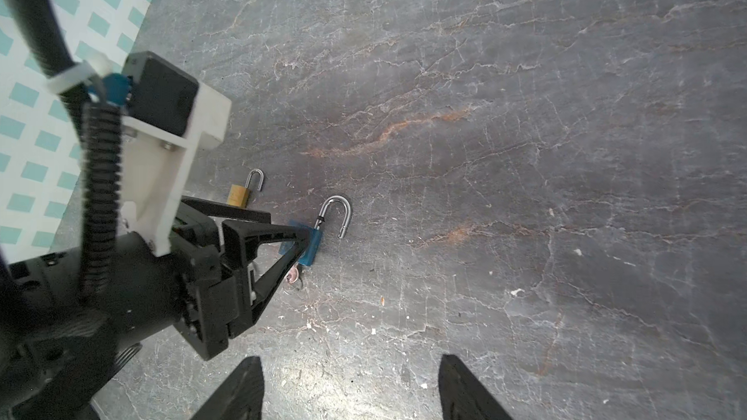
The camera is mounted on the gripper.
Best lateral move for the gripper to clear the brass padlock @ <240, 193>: right.
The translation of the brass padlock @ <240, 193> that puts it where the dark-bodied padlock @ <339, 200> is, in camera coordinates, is 0.117 metres right, 0.010 metres down and 0.047 metres back.
